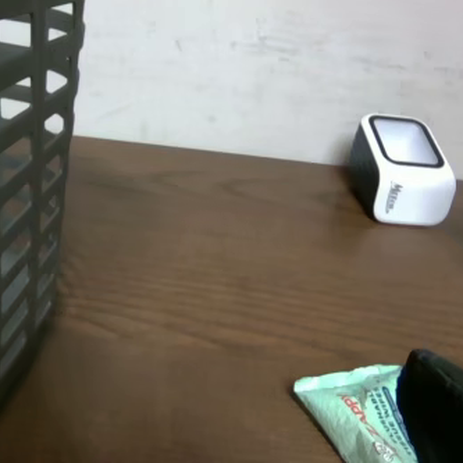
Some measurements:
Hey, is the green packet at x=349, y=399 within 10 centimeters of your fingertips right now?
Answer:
nope
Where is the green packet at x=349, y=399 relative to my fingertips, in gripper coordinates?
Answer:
right: 10.2 centimeters, down: 14.6 centimeters and forward: 12.2 centimeters
